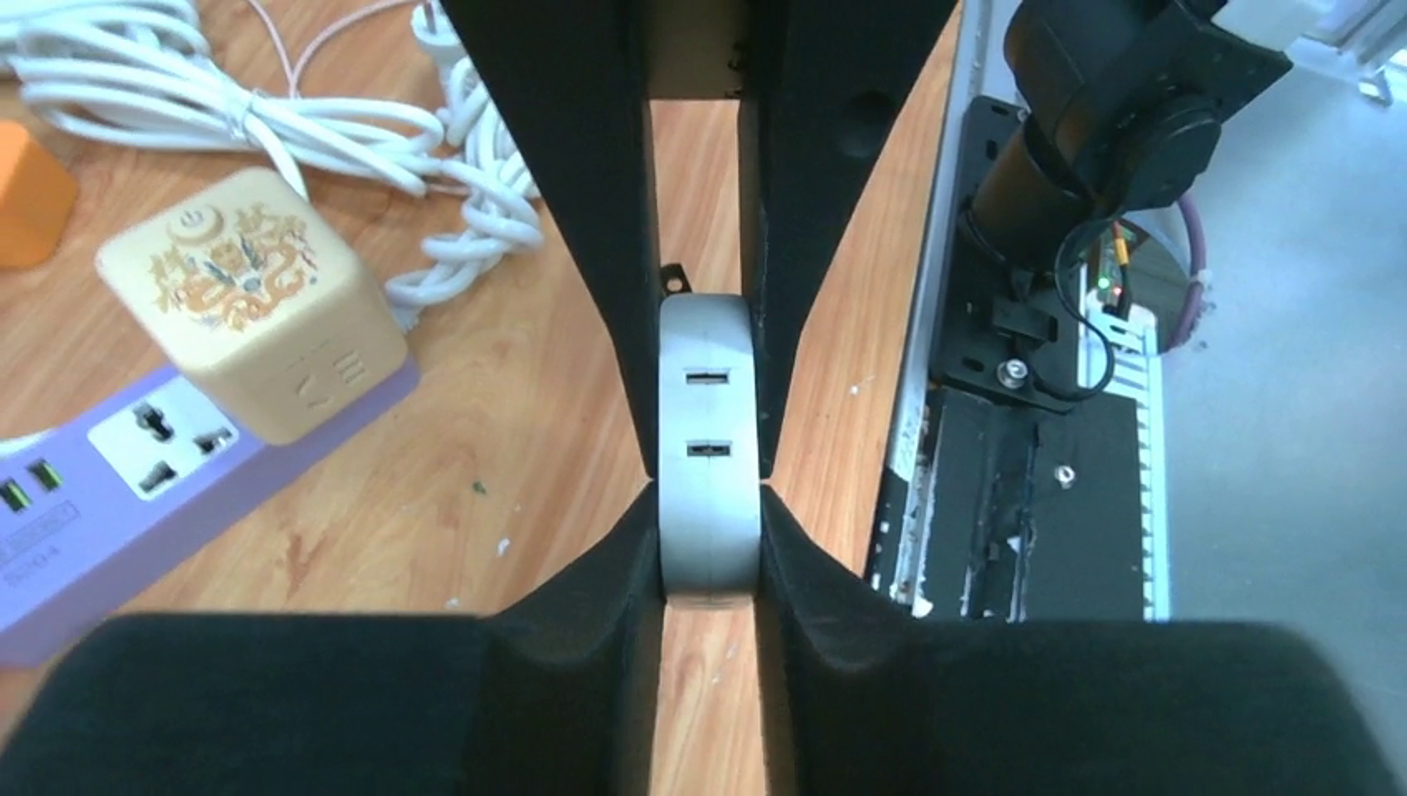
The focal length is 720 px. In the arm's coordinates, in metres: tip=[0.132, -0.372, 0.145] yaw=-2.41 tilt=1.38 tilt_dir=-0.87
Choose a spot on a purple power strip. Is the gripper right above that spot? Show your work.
Purple power strip: pixel (95, 539)
Going straight down, the gripper lands at: (712, 494)
Offset right in the picture ≈ -0.181 m
Offset up in the picture ≈ 0.009 m (measured parallel to the ground, though from here the point appears below the landing spot)
Picture right, in the arm's axes = (cos(yaw), sin(yaw)) = (cos(-2.41), sin(-2.41)) = (-0.744, -0.668)
Picture up, in the arm's axes = (-sin(yaw), cos(yaw)) = (0.668, -0.744)
Move = offset right × picture right + offset up × picture up = -0.181 × (-0.744, -0.668) + 0.009 × (0.668, -0.744) = (0.141, 0.114) m
New position = tip + move = (0.132, -0.372) + (0.141, 0.114) = (0.273, -0.258) m
Length of the move = √(0.141² + 0.114²) = 0.181 m
Lined up (within 0.02 m)? 0.181 ≥ 0.02, so no
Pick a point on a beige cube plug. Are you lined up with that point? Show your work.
Beige cube plug: pixel (246, 286)
Going straight down, the gripper lands at: (712, 494)
Offset right in the picture ≈ -0.129 m
Offset up in the picture ≈ 0.067 m
Picture right, in the arm's axes = (cos(yaw), sin(yaw)) = (cos(-2.41), sin(-2.41)) = (-0.744, -0.668)
Picture up, in the arm's axes = (-sin(yaw), cos(yaw)) = (0.668, -0.744)
Move = offset right × picture right + offset up × picture up = -0.129 × (-0.744, -0.668) + 0.067 × (0.668, -0.744) = (0.141, 0.036) m
New position = tip + move = (0.132, -0.372) + (0.141, 0.036) = (0.273, -0.336) m
Length of the move = √(0.141² + 0.036²) = 0.146 m
Lined up (within 0.02 m)? 0.146 ≥ 0.02, so no
